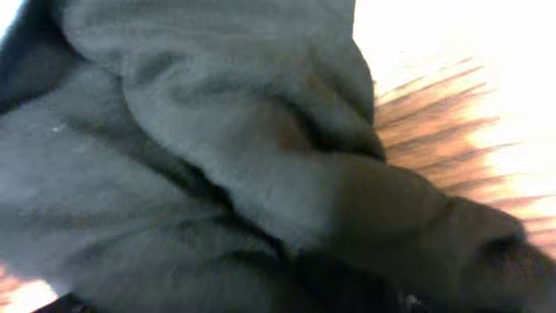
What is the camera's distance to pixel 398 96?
0.096 metres

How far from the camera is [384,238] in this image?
0.296 feet

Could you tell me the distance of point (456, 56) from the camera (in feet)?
0.295

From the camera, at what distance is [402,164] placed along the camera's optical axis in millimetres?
100

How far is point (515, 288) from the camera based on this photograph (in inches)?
3.40

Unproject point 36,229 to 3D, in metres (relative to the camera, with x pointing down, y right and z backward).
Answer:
(0.030, -0.097, -0.113)

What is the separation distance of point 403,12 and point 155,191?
106 millimetres

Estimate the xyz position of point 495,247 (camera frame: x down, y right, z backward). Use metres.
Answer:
(0.030, 0.072, -0.092)

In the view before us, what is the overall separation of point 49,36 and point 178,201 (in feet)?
0.298

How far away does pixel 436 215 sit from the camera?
92mm

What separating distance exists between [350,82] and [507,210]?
6.9 centimetres

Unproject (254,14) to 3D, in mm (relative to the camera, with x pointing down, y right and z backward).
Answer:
(-50, -7, -100)

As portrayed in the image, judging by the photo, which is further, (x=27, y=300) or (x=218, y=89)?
(x=27, y=300)

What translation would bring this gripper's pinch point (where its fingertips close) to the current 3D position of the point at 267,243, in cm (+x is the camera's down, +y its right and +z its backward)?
(-0.2, -0.3, -0.9)

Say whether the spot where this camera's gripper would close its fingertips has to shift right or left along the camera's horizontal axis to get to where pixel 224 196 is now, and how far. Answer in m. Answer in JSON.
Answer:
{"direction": "left", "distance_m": 0.019}

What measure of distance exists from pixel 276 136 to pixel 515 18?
81 millimetres

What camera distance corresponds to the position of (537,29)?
0.084 m

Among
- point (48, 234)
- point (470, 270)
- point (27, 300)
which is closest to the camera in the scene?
point (470, 270)

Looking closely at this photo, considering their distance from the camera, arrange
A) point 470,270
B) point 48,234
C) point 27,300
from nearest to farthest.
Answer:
point 470,270 → point 48,234 → point 27,300

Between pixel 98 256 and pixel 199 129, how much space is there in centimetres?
6.0

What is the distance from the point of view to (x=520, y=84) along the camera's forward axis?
3.44 inches

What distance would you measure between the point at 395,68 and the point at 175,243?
9.7cm

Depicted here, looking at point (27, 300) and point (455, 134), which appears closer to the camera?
point (455, 134)

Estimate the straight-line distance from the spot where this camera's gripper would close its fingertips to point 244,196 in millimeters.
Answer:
23

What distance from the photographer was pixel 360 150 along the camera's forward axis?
0.099 meters

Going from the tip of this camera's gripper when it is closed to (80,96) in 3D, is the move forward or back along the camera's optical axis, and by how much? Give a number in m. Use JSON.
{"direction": "forward", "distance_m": 0.023}

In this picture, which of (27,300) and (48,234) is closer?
(48,234)
